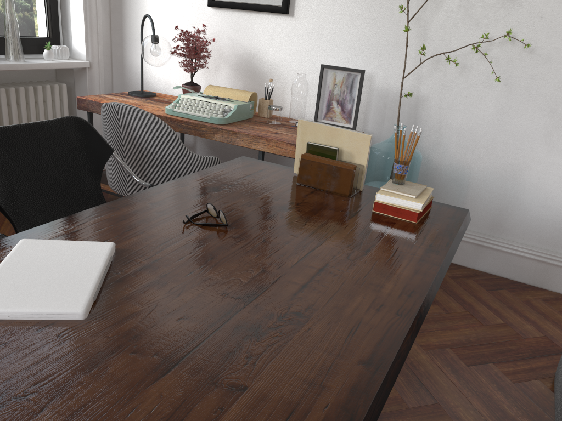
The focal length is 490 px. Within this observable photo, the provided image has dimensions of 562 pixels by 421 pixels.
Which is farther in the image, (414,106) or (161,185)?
(414,106)

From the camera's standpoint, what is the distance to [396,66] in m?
2.99

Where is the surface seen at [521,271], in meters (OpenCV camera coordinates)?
(1.48, 0.31, 2.99)

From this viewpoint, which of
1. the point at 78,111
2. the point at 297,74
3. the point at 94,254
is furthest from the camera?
the point at 78,111

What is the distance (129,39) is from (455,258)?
297cm

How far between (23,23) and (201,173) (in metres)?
2.61

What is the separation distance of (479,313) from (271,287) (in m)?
1.84

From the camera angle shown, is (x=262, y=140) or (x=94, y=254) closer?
(x=94, y=254)

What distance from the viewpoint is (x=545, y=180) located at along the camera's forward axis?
279 centimetres

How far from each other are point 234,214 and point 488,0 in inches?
81.4

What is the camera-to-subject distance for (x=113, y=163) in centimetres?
258

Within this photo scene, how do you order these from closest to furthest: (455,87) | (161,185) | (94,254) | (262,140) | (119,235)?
(94,254) < (119,235) < (161,185) < (262,140) < (455,87)

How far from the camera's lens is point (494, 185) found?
293cm

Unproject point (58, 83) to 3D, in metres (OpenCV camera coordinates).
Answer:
(-1.75, -1.09, 3.83)

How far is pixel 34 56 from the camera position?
3.70 m

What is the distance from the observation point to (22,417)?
2.37ft

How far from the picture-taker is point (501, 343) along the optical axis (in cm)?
236

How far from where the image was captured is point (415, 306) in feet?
3.71

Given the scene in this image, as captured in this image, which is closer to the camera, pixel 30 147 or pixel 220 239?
pixel 220 239

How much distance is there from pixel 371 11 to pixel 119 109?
1633mm

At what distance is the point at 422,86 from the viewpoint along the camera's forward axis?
295 cm

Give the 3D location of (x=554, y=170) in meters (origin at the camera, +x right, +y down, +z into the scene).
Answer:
(1.55, -0.29, 2.76)

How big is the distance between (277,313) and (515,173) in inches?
91.5
